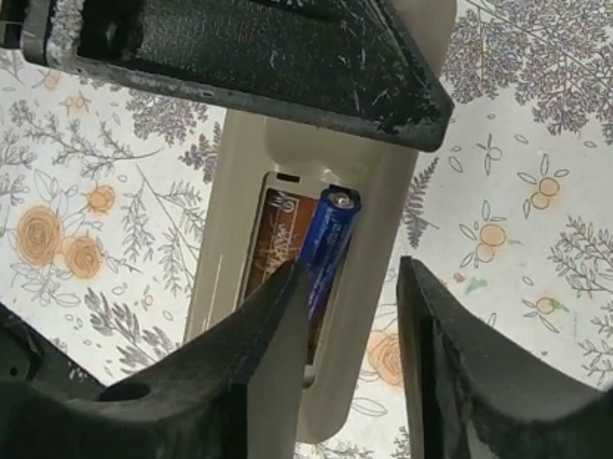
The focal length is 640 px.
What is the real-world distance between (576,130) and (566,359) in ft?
0.37

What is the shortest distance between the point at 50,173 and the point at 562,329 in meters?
0.33

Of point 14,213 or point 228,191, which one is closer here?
point 228,191

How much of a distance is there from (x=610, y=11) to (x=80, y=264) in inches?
13.60

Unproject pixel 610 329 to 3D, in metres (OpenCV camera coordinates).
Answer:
(0.146, 0.048, 0.297)

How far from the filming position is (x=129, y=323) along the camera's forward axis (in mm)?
408

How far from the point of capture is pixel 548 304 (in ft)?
1.01

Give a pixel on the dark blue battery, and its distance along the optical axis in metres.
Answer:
(328, 238), 0.157 metres

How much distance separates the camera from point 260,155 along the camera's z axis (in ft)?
0.50

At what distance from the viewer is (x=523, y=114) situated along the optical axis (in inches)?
12.36

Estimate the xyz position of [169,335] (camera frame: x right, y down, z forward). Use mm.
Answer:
(-82, 64, 396)

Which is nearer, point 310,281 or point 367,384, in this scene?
point 310,281

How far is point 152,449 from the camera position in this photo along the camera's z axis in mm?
47

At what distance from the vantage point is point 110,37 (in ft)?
0.40

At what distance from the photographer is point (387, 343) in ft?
1.12

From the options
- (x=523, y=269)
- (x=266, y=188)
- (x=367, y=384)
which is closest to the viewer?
(x=266, y=188)

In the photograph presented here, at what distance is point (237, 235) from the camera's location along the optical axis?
0.16m

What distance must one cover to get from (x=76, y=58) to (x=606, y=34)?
269 millimetres
